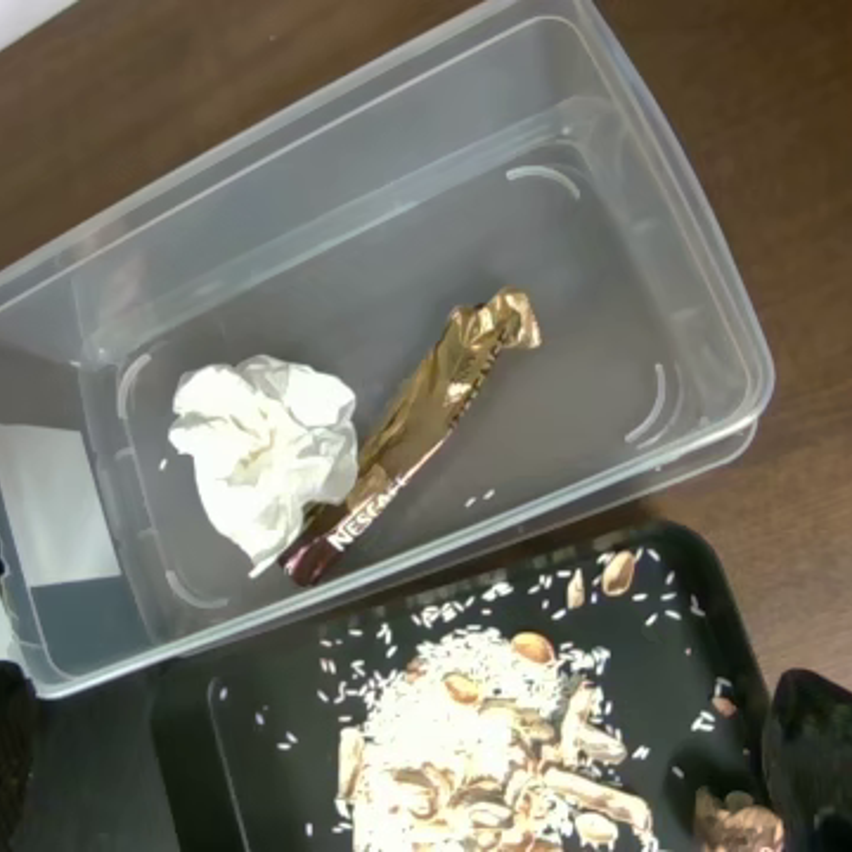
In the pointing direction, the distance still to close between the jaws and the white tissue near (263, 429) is 25.0cm.
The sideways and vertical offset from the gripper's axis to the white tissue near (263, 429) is 6.2cm left and 7.9cm down.
